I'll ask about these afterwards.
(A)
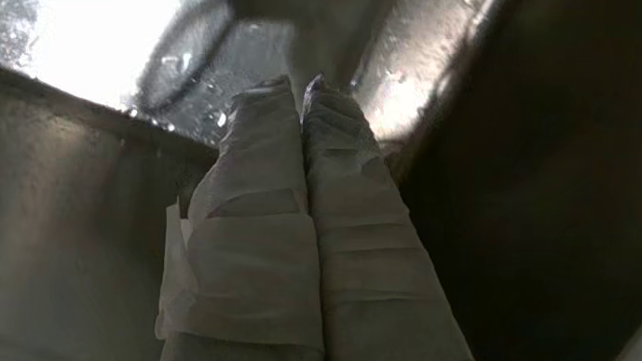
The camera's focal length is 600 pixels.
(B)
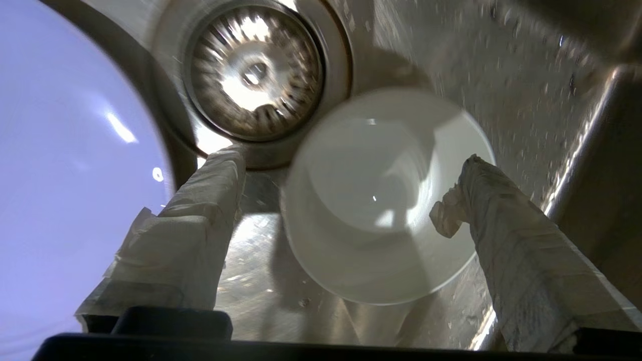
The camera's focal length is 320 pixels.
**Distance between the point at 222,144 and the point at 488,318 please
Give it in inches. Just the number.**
9.8

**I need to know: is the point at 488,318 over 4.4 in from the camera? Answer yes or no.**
yes

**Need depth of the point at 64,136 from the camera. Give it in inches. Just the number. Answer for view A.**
12.8

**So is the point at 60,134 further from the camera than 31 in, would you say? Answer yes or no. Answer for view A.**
no

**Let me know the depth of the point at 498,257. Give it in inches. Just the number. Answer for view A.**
12.7

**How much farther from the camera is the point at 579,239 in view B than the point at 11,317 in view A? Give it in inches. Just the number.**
1.3

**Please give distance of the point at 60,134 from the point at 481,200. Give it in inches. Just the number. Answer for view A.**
9.4

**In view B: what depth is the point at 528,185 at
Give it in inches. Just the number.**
9.8

